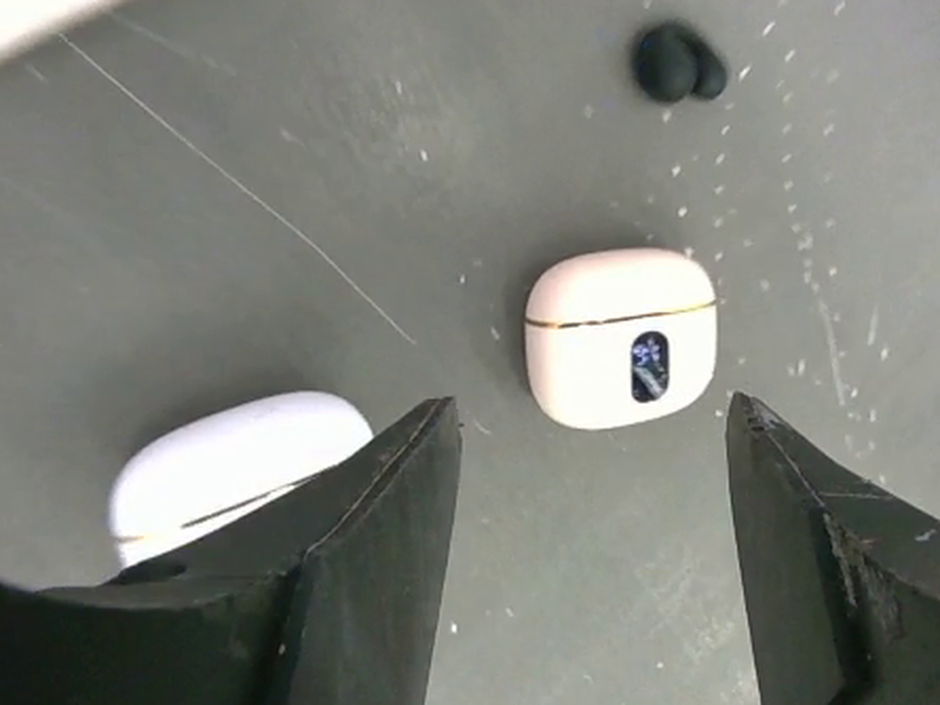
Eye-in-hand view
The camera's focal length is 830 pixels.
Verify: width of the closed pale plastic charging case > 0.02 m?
yes

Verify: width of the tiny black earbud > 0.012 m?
yes

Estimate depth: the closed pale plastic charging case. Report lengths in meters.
0.203

